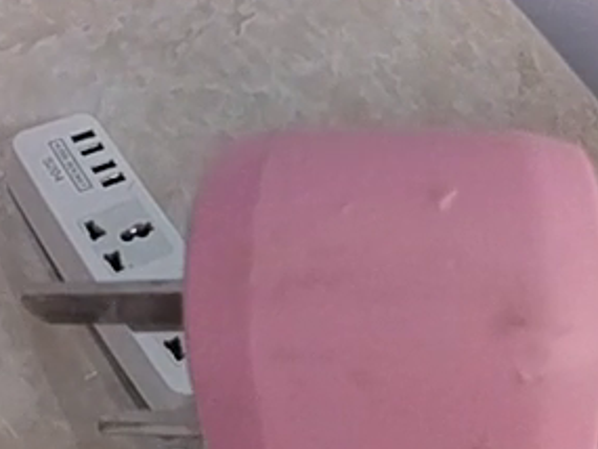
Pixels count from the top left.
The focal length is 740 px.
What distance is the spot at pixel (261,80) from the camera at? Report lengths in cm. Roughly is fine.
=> 48
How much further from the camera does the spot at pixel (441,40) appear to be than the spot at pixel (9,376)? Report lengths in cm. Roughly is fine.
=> 28
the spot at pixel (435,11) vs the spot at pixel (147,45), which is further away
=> spot at pixel (435,11)
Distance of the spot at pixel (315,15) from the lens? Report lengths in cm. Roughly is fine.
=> 54
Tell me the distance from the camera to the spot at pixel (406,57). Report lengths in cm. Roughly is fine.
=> 57
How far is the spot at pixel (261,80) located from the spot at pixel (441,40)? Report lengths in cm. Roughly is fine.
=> 20
